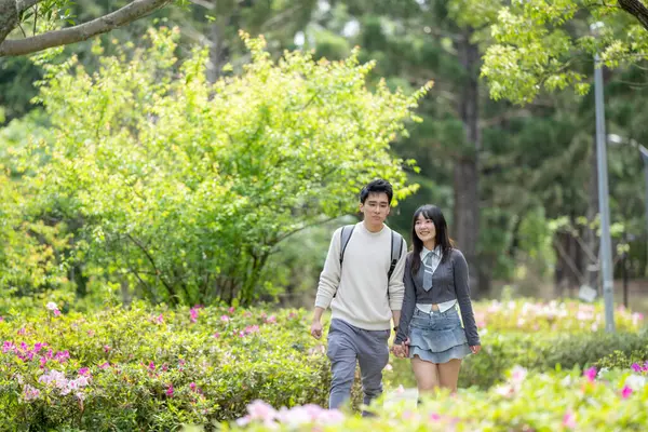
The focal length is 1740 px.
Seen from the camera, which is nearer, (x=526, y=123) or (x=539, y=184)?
(x=526, y=123)

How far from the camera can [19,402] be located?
36.8 feet

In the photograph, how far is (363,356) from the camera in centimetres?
1198

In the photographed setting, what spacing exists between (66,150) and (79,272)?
5.33 metres

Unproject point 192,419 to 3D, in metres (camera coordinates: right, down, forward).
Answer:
(-0.89, 1.38, 11.79)

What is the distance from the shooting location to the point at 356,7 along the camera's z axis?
178 feet

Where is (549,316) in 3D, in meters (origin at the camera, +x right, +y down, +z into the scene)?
(4.68, 2.10, 36.16)

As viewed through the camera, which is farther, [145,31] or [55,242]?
[145,31]

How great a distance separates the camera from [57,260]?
24109mm

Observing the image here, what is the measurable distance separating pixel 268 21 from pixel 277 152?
25.9 metres

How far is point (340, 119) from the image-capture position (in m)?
20.2

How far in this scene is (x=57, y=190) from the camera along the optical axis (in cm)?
2014

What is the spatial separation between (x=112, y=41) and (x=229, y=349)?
51.4 ft

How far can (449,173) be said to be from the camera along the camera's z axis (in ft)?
215

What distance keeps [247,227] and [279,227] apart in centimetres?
41

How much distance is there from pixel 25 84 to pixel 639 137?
66.3ft

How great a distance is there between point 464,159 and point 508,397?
44171mm

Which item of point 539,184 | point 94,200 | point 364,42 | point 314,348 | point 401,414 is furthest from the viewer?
point 539,184

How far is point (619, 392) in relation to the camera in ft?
24.1

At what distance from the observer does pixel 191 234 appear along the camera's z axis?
1891 centimetres

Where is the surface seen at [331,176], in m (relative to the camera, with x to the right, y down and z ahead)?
(0.08, -0.46, 20.30)

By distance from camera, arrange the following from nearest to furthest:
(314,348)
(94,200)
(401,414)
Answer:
(401,414) < (314,348) < (94,200)

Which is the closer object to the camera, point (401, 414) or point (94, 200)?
point (401, 414)
